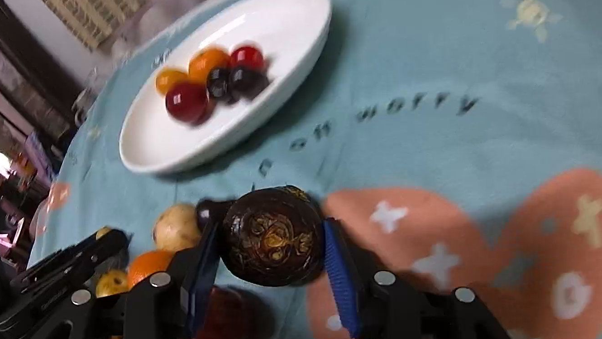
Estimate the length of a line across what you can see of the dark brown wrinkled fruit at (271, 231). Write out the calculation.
Real span: about 4.3 cm
Opposite edges: (271, 187), (271, 287)
Span in the image = 287 - 187 = 100 px
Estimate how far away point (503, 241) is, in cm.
7.7
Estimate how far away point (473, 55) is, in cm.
12.7
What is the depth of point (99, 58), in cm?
123.4
